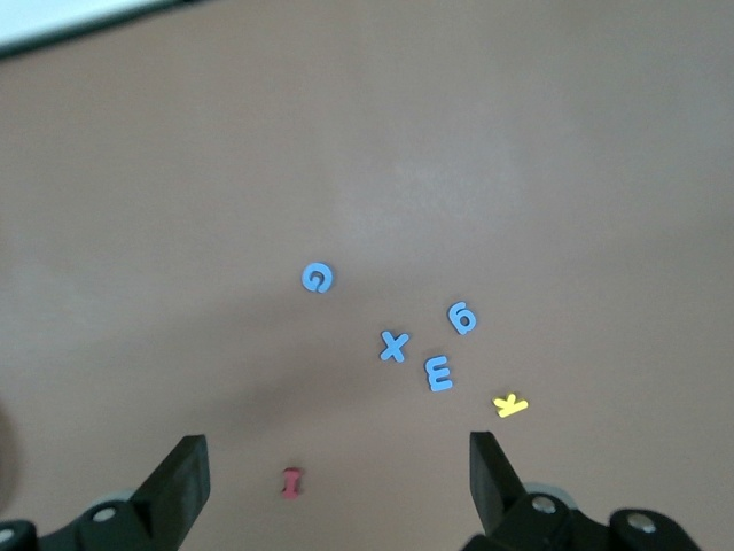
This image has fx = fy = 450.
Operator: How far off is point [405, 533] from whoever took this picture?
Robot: I'd say 51.4 centimetres.
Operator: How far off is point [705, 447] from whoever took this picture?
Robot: I'd say 50.7 centimetres.
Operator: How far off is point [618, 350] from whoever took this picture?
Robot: I'd say 50.0 centimetres.
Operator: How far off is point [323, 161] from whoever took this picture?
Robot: I'd say 48.8 centimetres.
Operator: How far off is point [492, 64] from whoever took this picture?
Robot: I'd say 47.9 centimetres.
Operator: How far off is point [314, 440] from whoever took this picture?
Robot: I'd say 50.7 centimetres.
